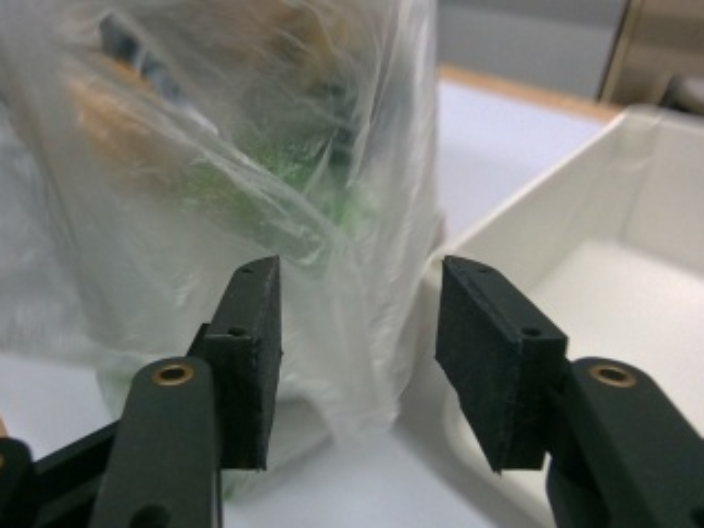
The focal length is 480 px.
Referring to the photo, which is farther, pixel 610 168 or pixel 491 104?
pixel 491 104

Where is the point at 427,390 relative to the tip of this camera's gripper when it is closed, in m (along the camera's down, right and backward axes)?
(0.050, 0.032, -0.103)

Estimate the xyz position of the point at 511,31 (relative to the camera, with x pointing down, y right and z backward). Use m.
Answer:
(-0.686, 0.469, -1.439)

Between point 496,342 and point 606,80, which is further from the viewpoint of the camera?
point 606,80

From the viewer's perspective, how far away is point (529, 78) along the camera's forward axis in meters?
1.484

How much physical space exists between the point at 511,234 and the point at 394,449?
0.112 meters

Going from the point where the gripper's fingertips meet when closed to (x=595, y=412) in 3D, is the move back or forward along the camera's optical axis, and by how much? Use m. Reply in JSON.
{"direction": "back", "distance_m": 0.051}

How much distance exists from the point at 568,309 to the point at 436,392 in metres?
0.107

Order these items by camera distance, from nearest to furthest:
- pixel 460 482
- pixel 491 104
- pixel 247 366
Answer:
pixel 247 366 → pixel 460 482 → pixel 491 104

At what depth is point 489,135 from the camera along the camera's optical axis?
1.427 feet

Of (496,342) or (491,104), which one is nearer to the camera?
(496,342)

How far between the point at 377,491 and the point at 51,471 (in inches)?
6.49

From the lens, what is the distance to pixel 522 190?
8.82 inches

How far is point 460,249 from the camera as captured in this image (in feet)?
0.650

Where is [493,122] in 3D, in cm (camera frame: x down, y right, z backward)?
(-13.3, 13.2, -45.5)

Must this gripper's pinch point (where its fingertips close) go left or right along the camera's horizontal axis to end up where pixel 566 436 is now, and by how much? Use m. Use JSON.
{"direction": "right", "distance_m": 0.029}

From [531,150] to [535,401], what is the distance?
0.376m

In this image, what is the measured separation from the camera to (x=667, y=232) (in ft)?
0.966

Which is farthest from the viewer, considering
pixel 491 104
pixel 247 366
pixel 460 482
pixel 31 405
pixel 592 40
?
pixel 592 40

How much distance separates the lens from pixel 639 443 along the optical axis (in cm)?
5.7

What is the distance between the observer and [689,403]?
9.03 inches

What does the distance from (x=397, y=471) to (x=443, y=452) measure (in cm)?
2.2

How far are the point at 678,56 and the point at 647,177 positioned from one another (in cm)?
124.4

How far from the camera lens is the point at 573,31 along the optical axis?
1.342 m

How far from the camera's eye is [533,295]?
0.281 metres

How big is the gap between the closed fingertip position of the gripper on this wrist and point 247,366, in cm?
4.6

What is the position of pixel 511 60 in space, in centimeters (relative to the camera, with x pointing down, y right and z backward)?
(-62.1, 48.4, -148.7)
